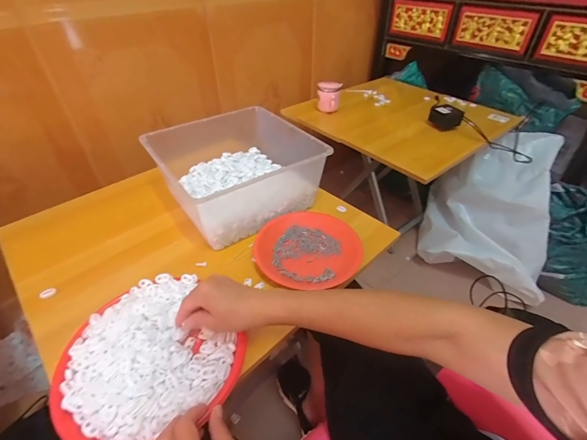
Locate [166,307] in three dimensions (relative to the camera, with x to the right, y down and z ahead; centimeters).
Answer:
(-19.0, 13.1, 46.4)

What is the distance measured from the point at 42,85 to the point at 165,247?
516mm

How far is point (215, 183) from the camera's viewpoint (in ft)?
2.250

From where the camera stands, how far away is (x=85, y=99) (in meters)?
0.802

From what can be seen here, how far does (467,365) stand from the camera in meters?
0.324

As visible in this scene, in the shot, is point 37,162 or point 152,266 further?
point 37,162

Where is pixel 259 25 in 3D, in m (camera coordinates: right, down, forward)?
(-0.114, -0.651, 1.034)

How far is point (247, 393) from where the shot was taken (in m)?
0.832

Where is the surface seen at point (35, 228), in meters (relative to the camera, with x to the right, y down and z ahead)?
(-0.526, 0.018, 0.631)

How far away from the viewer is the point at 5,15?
0.645 m

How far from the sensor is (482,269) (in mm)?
1016

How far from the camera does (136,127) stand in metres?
0.920

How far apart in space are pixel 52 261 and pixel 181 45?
2.190 feet

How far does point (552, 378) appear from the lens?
24.4cm

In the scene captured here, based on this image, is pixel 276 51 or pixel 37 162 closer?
pixel 37 162

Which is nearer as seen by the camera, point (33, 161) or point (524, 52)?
point (33, 161)

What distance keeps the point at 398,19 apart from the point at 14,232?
1.396 metres

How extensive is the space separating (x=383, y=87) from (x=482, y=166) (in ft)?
1.603

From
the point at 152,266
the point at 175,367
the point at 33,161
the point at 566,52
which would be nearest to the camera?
the point at 175,367

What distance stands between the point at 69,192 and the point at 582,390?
1.073 meters

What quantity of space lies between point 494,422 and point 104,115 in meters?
1.065

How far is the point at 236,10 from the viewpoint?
0.988 metres

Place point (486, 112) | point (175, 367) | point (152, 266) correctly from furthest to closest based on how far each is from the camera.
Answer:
point (486, 112) → point (152, 266) → point (175, 367)
